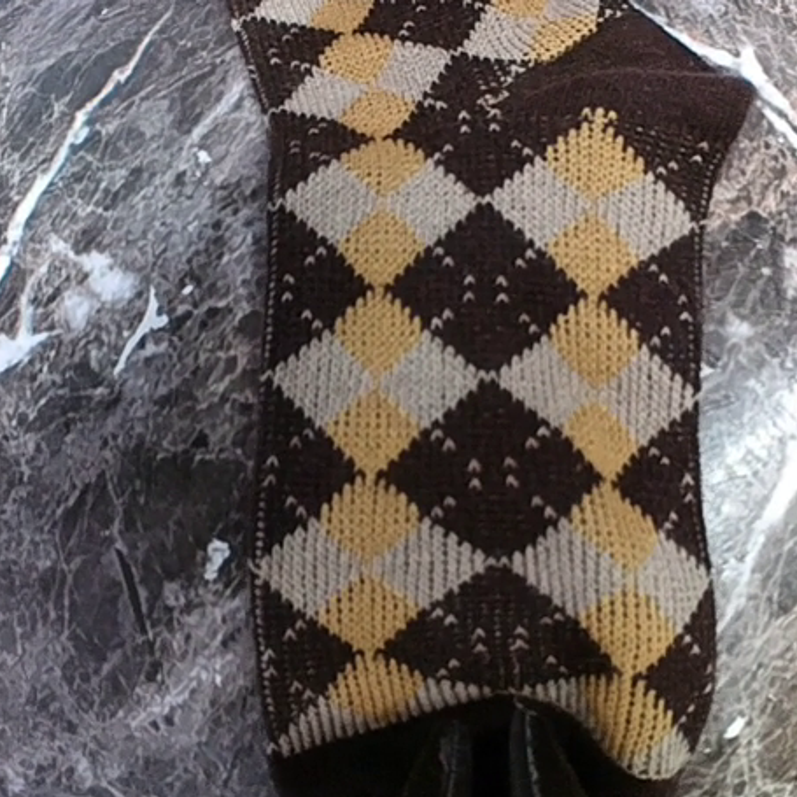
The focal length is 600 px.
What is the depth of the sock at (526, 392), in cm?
10.5
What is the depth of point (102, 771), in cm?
9.6
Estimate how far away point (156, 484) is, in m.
0.101
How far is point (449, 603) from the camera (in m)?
0.096
